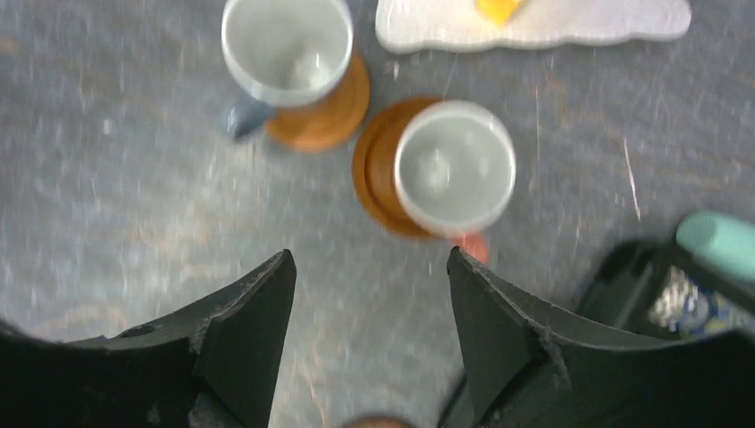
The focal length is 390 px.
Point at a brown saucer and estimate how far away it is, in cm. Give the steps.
Position in the image: (312, 128)
Opposite edges: (287, 145), (369, 82)
Span in the image = √((369 - 287)² + (145 - 82)²) = 103 px
Physical span ≈ 7.9 cm
Distance from the camera = focal length × physical span / span in the image = 390 × 7.9 / 103 = 29.9 cm
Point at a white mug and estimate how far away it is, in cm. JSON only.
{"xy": [287, 37], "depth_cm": 24.9}
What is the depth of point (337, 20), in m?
0.207
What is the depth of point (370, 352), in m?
0.311
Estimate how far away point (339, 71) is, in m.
0.207
